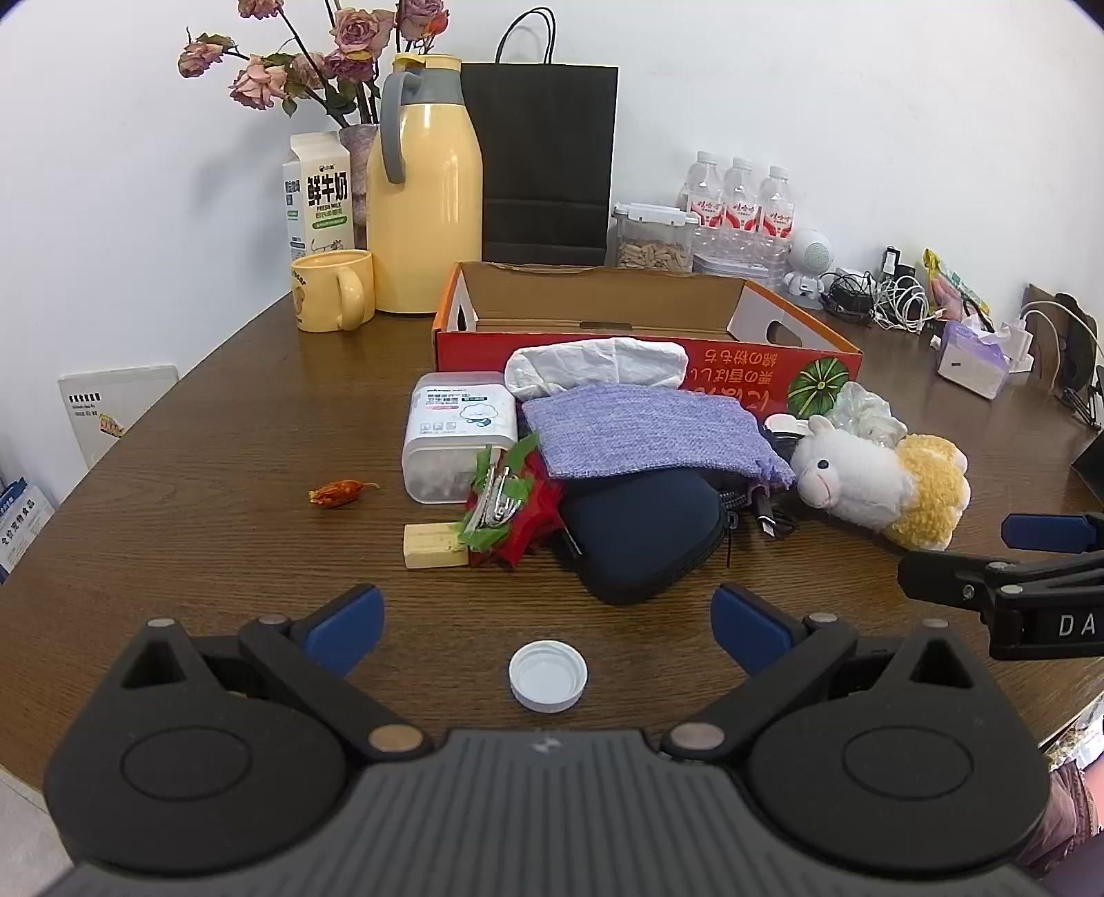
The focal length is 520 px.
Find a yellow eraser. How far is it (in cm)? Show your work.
Position in the image: (432, 546)
Edges: (403, 548), (462, 543)
Size in pixels = √((462 - 403)² + (548 - 543)²) = 59 px
Physical size ≈ 2.9 cm
Distance = focal length · physical size / size in pixels = 520 · 2.9 / 59 = 25.6 cm
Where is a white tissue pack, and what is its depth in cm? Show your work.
Position in the image: (594, 366)
Edges: (503, 374), (688, 359)
Size in pixels = √((688 - 503)² + (374 - 359)²) = 186 px
Physical size ≈ 11.6 cm
Distance = focal length · physical size / size in pixels = 520 · 11.6 / 186 = 32.4 cm
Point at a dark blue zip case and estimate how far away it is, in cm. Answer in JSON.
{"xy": [635, 532], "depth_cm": 22.5}
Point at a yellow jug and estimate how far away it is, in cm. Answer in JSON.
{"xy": [425, 201], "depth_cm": 49.7}
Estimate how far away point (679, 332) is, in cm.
55.7
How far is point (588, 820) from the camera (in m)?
0.046
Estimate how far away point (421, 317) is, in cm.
55.8
